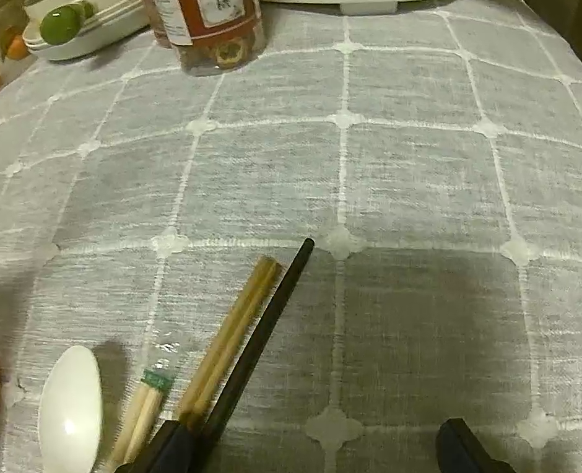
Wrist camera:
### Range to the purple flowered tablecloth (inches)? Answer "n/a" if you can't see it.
n/a

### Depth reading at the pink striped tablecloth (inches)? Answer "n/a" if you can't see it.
n/a

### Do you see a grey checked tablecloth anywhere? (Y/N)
Y.

